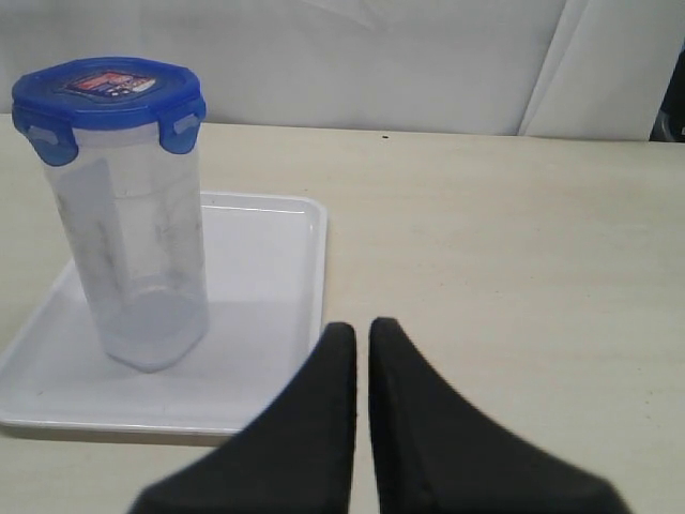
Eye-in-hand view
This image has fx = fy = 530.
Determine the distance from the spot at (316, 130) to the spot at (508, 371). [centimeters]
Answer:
~42.5 centimeters
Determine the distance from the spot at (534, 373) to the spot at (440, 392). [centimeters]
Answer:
~31.5 centimeters
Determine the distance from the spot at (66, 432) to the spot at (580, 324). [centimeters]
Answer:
~36.1 centimeters
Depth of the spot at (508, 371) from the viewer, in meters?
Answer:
~0.367 meters
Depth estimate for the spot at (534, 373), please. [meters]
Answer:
~0.366 meters
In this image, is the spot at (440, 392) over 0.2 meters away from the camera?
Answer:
no
